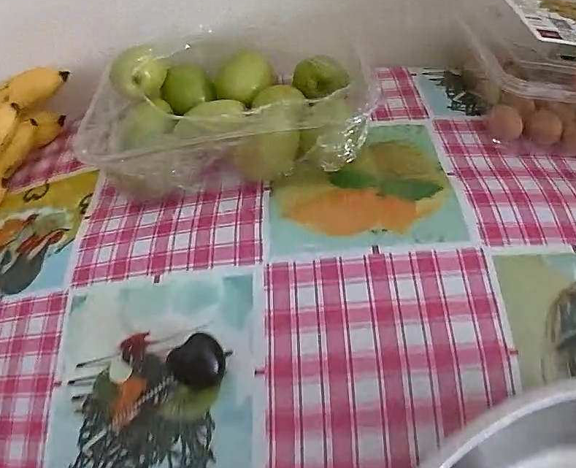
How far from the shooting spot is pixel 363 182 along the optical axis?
28.0 cm

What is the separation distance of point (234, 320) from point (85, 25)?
0.948 ft

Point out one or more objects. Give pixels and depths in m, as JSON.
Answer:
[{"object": "dark plum", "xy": [197, 361], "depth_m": 0.198}, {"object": "steel bowl", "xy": [570, 403], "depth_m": 0.152}]

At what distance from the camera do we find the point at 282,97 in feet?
0.95

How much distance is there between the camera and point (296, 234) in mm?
258

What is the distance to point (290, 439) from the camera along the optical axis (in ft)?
0.62

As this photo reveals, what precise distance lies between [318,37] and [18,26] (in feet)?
0.84

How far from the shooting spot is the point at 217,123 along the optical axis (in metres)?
0.25

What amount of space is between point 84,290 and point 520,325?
253mm

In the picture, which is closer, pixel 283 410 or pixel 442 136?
pixel 283 410

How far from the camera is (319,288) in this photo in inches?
9.29

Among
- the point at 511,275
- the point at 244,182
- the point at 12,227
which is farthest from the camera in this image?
the point at 12,227

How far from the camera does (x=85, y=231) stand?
290mm

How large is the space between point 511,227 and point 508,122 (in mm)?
92

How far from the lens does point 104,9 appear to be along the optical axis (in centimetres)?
32.2

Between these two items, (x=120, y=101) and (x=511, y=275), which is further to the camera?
(x=120, y=101)

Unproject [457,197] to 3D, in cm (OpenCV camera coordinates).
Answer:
(10.3, -2.6, 26.2)

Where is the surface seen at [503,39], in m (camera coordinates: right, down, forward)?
(0.136, -0.133, 0.246)
